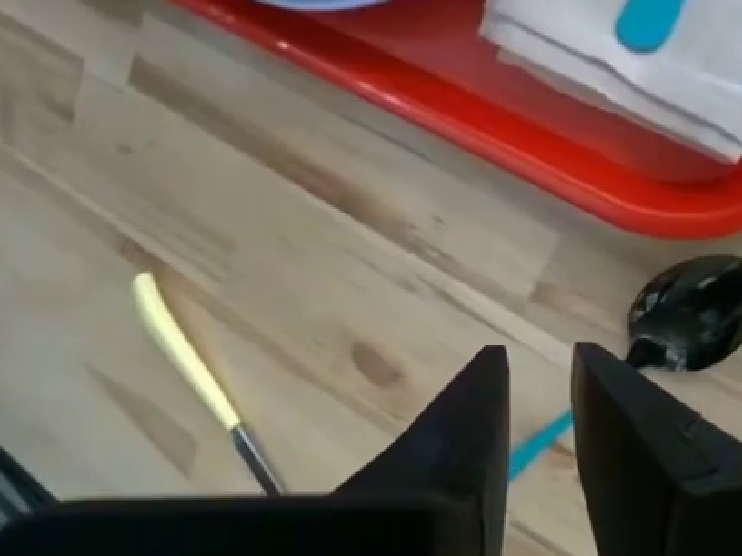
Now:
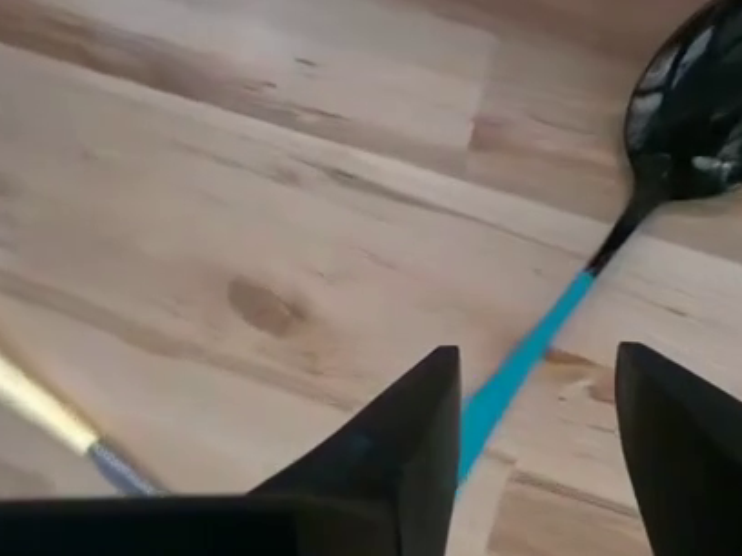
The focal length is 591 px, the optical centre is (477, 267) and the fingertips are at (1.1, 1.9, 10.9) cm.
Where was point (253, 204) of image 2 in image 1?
[383, 297]
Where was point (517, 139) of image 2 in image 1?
[560, 300]
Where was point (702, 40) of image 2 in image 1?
[685, 277]
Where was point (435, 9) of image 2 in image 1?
[528, 211]
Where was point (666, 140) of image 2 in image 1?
[655, 327]
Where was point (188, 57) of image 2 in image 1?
[365, 197]
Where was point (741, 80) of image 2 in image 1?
[705, 304]
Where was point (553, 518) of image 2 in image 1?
out of view
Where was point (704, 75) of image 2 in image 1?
[684, 296]
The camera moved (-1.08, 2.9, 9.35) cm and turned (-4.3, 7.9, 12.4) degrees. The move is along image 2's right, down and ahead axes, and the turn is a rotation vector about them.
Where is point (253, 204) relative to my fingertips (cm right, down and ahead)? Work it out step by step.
Match in image 1: (383, 297)
Lens distortion: small
With the camera's turn undone = (383, 297) rotated by (4.3, -7.9, -12.4) degrees = (302, 282)
Disparity in y = 282 − 204 = 78 px
Pixels from centre = 282 − 267 = 15 px
Depth = (focal length × move down − pixels from centre × move ahead) ÷ disparity = (591 × 2.9 − 15 × 9.35) ÷ 78 = (1713.9 − 140.25) ÷ 78 = 1573.65 ÷ 78 = 20.2 cm
Right of the camera = (x − centre x) × depth ÷ focal length = (253 − 477) × 20.2 ÷ 591 = -7.7 cm
Down from the camera = (y − centre y) × depth ÷ focal length = (204 − 267) × 20.2 ÷ 591 = -2.2 cm
From the fingertips = (right, down, depth) − fingertips = (-7.7, -2.2, 20.2) − (1.1, 1.9, 10.9) = (-8.8, -4.1, 9.3) cm
Would closing now pinch that exact spot? no
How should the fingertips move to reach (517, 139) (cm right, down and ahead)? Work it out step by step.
Match in image 1: (560, 300)
Lens distortion: small
With the camera's turn undone = (560, 300) rotated by (4.3, -7.9, -12.4) degrees = (479, 246)
Disparity in y = 246 − 139 = 107 px
Pixels from centre = 246 − 267 = -21 px
Depth = (focal length × move down − pixels from centre × move ahead) ÷ disparity = (591 × 2.9 − (-21) × 9.35) ÷ 107 = (1713.9 − (-196.35)) ÷ 107 = 1910.25 ÷ 107 = 17.9 cm
Right of the camera = (x − centre x) × depth ÷ focal length = (517 − 477) × 17.9 ÷ 591 = 1.2 cm
Down from the camera = (y − centre y) × depth ÷ focal length = (139 − 267) × 17.9 ÷ 591 = -3.9 cm
From the fingertips = (right, down, depth) − fingertips = (1.2, -3.9, 17.9) − (1.1, 1.9, 10.9) = (0.1, -5.8, 7.0) cm
Would closing now pinch that exact spot? no
